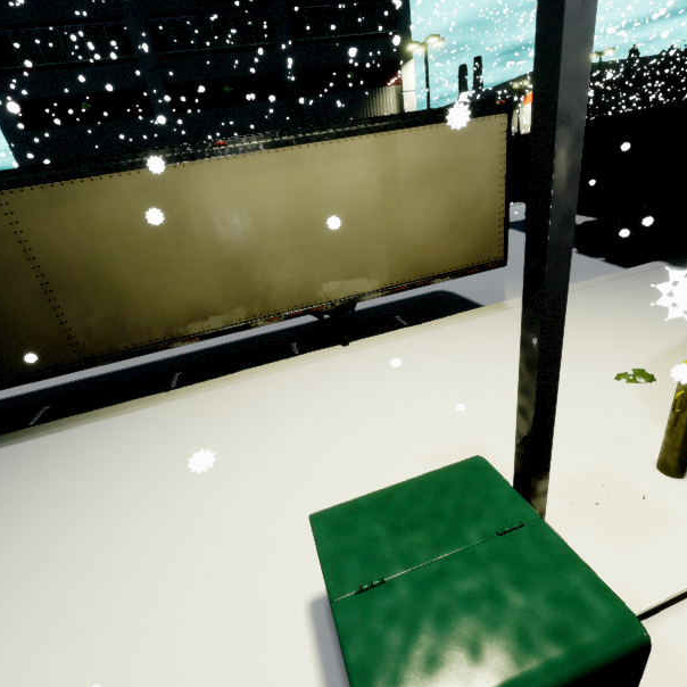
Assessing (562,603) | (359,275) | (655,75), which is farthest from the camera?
(655,75)

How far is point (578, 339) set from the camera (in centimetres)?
603

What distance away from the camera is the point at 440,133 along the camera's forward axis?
5.88 meters

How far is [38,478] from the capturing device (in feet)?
16.1

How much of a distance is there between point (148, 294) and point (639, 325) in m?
7.99

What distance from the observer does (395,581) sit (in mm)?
2053

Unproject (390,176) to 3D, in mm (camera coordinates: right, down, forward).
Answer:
(771, -2736, 5907)

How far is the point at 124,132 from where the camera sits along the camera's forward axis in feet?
69.9

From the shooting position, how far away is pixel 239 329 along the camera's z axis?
6124 millimetres

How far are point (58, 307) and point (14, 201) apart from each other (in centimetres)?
146

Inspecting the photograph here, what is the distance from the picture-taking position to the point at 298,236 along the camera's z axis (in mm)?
5849

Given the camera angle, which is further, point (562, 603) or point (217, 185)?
point (217, 185)

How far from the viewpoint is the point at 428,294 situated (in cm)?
993

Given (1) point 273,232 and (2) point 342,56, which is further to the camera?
(2) point 342,56

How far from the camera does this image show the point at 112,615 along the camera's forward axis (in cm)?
311

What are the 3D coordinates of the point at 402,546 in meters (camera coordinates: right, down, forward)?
(0.35, 1.22, 2.22)

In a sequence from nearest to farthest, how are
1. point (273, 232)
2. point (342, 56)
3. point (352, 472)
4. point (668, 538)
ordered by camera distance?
point (668, 538) → point (352, 472) → point (273, 232) → point (342, 56)

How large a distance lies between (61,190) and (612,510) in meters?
7.22

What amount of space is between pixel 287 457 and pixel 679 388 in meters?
3.96

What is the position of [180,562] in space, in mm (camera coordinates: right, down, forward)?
(-1533, 2050, 3450)

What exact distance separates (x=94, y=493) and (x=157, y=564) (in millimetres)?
1661

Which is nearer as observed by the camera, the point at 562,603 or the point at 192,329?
the point at 562,603

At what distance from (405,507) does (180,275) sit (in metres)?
4.79
